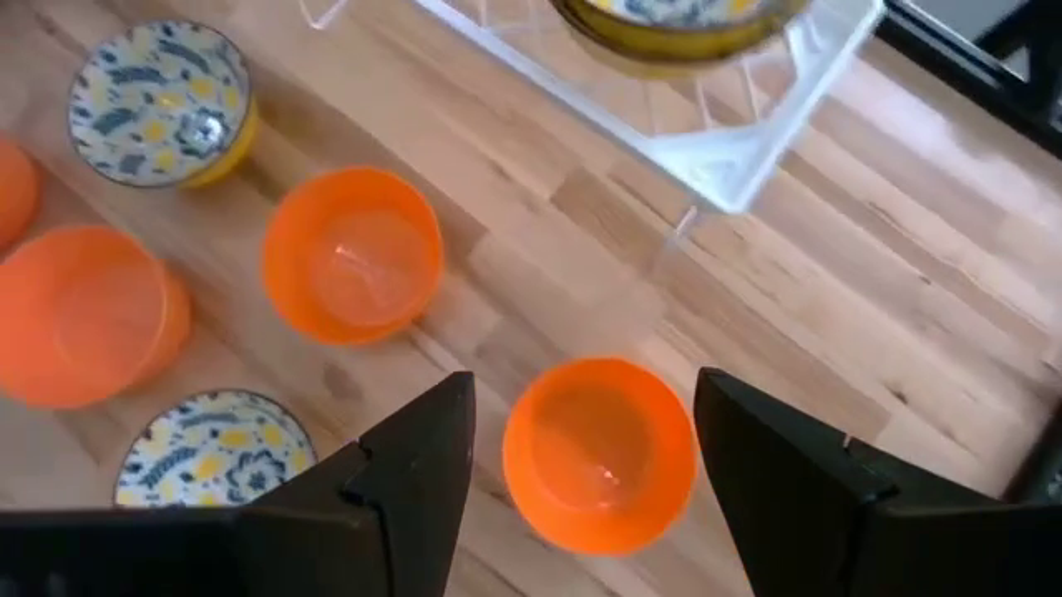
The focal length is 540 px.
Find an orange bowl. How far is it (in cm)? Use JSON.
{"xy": [599, 456], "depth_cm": 37.2}
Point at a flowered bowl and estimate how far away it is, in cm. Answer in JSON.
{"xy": [223, 448], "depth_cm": 36.1}
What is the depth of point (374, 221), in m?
0.397
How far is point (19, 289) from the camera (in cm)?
35.9
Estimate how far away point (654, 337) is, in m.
0.391
